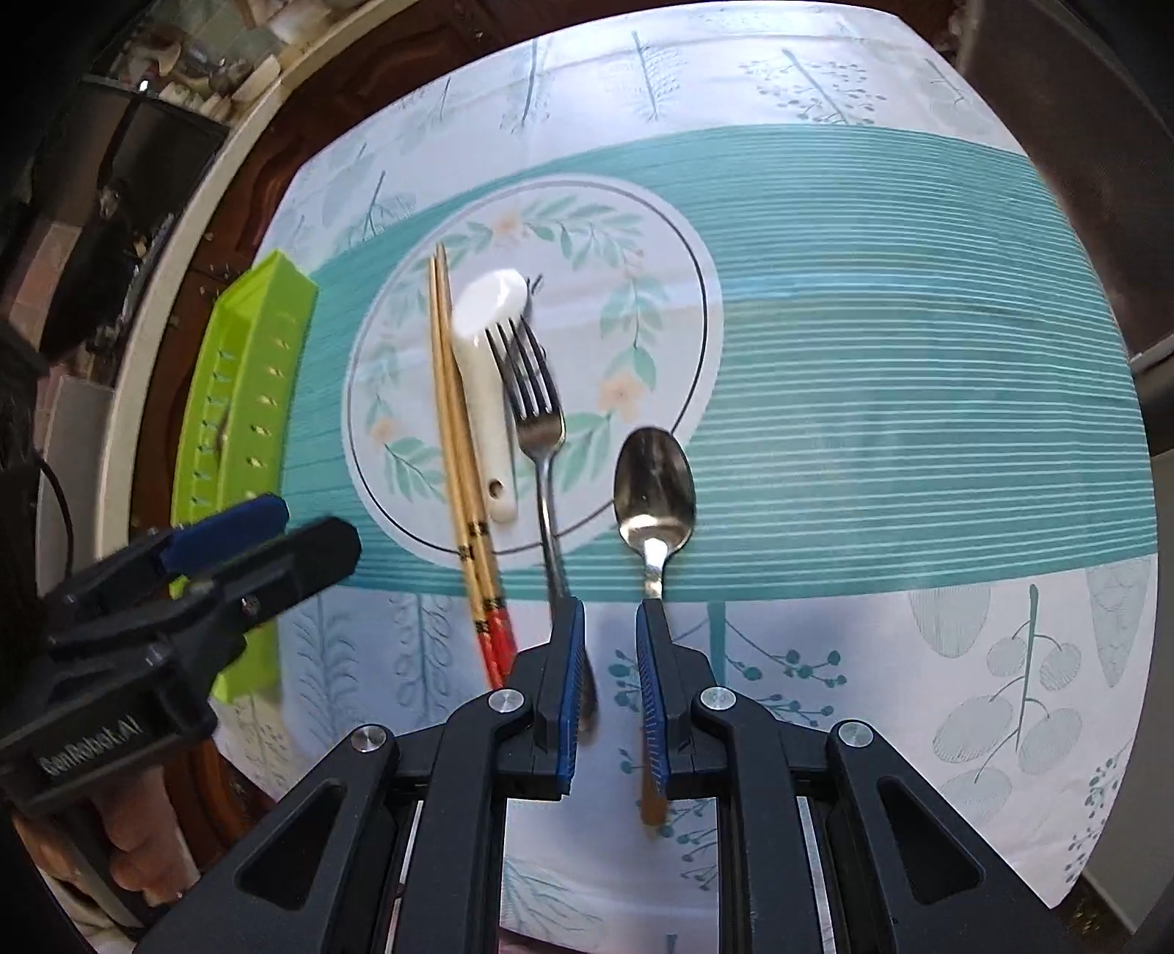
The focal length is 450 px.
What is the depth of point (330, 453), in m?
0.223
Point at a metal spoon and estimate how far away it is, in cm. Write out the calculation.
Location: (654, 501)
Edge pixels: (615, 512), (695, 512)
Size in pixels = 695 - 615 = 80 px
Physical size ≈ 2.8 cm
Distance = focal length · physical size / size in pixels = 450 · 2.8 / 80 = 15.8 cm
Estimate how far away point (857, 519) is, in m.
0.139
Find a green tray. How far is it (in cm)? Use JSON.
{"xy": [246, 365], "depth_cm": 20.2}
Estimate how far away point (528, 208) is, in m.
0.200
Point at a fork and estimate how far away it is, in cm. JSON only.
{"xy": [523, 369], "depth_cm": 17.9}
